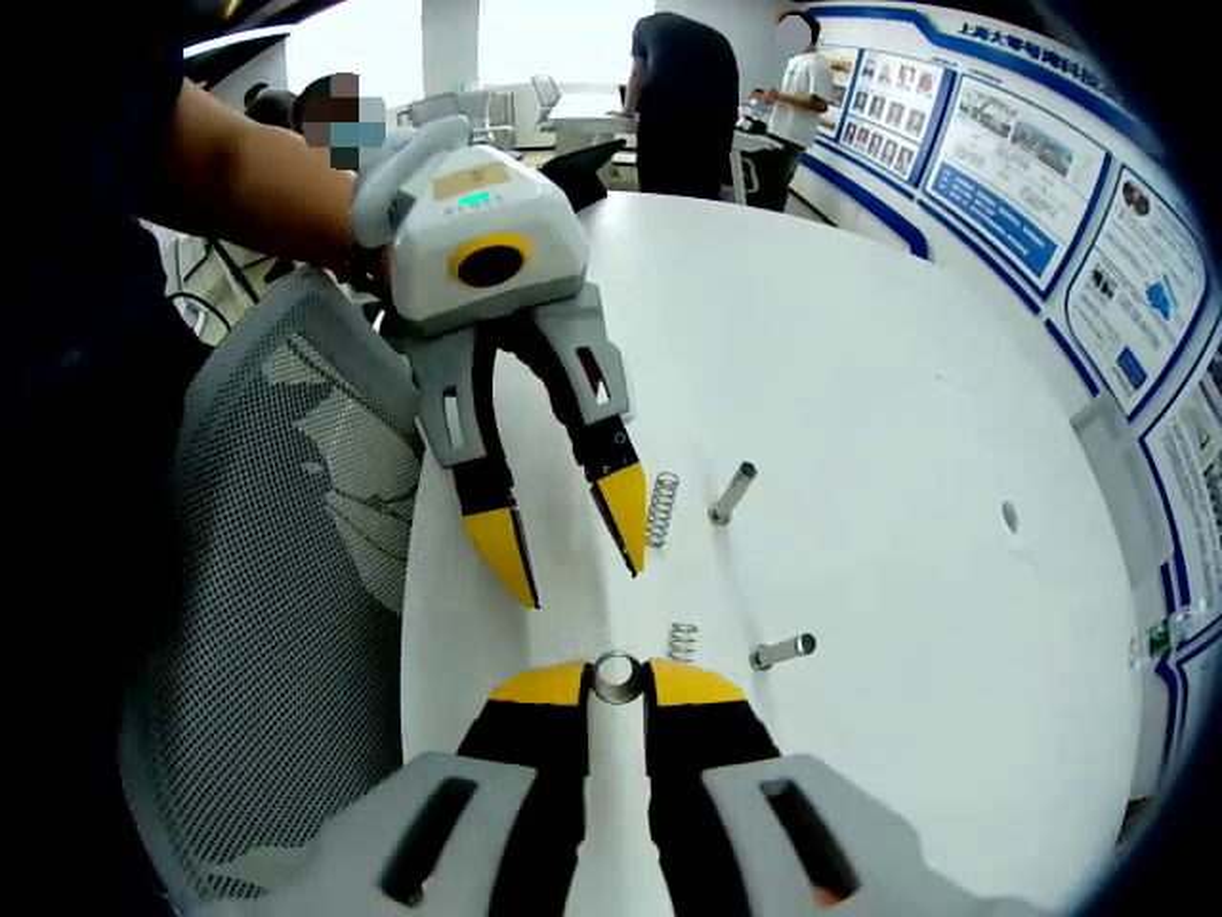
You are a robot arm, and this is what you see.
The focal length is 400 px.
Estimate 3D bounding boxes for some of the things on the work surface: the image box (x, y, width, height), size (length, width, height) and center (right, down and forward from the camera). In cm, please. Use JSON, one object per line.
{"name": "metal pin", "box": [748, 634, 69, 37], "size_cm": [1.4, 1.0, 5.8], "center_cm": [9.3, 10.8, 19.1]}

